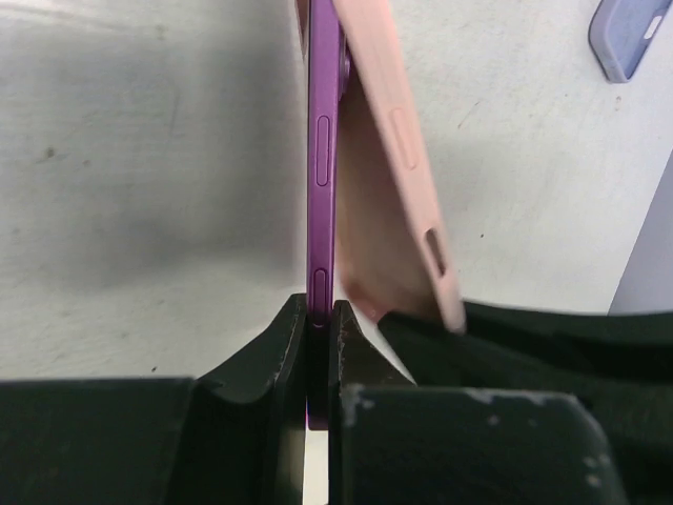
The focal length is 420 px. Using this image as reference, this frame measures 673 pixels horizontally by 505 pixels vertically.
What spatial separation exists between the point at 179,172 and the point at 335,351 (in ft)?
0.365

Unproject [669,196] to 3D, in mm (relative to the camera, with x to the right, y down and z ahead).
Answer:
(436, -79, 532)

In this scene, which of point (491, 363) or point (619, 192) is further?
point (619, 192)

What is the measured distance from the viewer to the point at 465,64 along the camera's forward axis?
0.773 ft

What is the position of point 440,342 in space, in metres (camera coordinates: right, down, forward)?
(0.039, 0.032, 0.154)

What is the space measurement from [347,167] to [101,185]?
9.1 centimetres

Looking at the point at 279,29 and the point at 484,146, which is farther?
the point at 484,146

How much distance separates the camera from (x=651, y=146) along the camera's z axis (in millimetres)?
438

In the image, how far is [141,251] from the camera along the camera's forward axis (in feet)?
0.555

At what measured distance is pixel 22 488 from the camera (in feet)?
0.097

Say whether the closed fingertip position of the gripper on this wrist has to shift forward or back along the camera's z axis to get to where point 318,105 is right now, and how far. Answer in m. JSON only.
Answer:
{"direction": "back", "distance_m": 0.045}

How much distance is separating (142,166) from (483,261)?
257mm

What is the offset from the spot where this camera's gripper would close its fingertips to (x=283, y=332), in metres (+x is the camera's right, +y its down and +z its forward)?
(-0.008, 0.002, -0.044)

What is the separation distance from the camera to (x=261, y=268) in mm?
207

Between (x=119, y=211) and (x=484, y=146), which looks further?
(x=484, y=146)

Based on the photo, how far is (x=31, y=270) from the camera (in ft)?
0.487

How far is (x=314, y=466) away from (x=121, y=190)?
0.135m

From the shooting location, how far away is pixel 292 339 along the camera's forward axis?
0.333 ft

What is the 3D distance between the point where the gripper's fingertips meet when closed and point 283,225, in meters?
0.068

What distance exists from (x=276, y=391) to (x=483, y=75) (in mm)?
244

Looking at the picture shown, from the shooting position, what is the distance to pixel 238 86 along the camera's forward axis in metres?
0.167

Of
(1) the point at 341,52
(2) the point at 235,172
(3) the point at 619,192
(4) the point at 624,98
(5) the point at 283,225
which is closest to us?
(1) the point at 341,52

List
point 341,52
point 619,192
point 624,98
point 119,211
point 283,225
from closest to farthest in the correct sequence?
point 341,52 < point 119,211 < point 283,225 < point 624,98 < point 619,192

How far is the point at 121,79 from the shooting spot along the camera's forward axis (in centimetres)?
14.3

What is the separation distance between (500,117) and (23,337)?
0.283 meters

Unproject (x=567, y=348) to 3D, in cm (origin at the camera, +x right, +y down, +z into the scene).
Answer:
(7.7, 3.0, 13.6)

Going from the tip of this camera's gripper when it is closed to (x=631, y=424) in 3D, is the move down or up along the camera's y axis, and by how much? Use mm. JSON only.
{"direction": "down", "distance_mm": 23}
